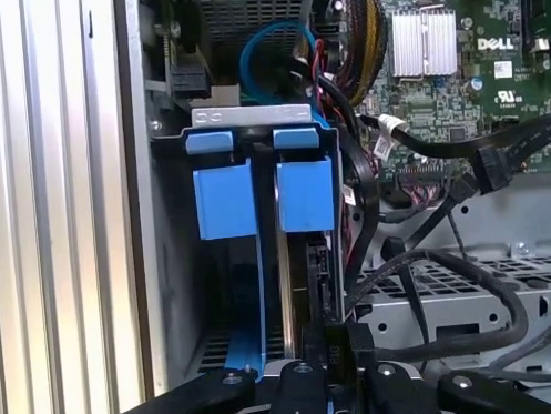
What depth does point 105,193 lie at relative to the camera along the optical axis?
318 mm

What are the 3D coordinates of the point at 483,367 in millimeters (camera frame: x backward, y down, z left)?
(-217, 82, -107)

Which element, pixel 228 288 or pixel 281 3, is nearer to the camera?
pixel 281 3

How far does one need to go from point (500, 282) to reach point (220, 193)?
17.0 centimetres

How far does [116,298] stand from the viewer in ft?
1.057

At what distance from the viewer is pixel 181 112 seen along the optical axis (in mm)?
185

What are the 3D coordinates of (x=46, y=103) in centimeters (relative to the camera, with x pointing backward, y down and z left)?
(-31.3, -7.2, 16.0)

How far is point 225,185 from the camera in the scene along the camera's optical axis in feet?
0.536

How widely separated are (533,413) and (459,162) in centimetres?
22.9

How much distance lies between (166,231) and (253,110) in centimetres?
6.0

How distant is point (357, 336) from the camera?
0.461 ft

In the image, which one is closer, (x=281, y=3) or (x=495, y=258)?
(x=281, y=3)

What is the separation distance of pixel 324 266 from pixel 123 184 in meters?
0.198

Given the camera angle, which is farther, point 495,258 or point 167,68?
point 495,258

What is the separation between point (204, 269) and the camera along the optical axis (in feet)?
0.850

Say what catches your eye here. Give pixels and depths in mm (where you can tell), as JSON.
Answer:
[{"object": "disk", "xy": [291, 303], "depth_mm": 174}, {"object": "dark wire plug", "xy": [354, 339]}]

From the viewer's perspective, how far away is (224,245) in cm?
31.0

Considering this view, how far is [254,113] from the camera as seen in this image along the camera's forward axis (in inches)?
6.40
